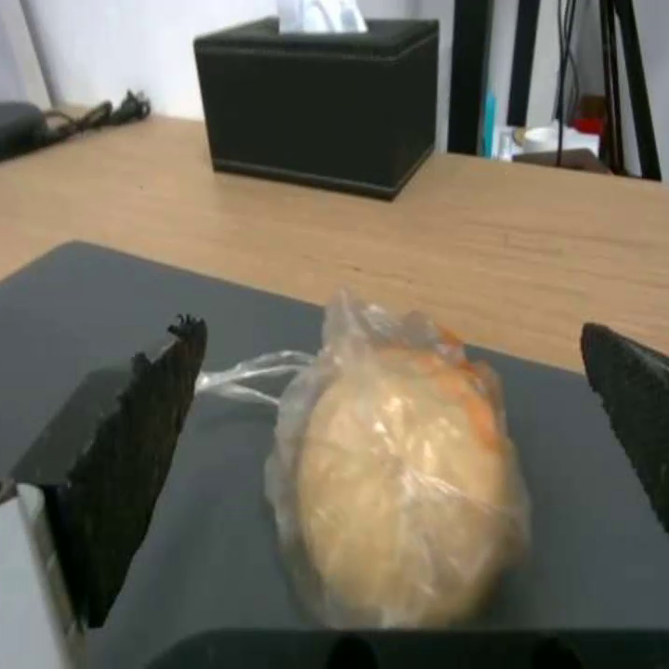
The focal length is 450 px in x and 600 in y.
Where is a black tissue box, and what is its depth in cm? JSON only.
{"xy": [316, 103], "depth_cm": 38.7}
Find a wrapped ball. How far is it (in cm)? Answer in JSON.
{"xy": [399, 489], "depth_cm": 13.2}
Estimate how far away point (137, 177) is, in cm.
46.6
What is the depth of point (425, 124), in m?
0.434
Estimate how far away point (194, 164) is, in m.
0.485
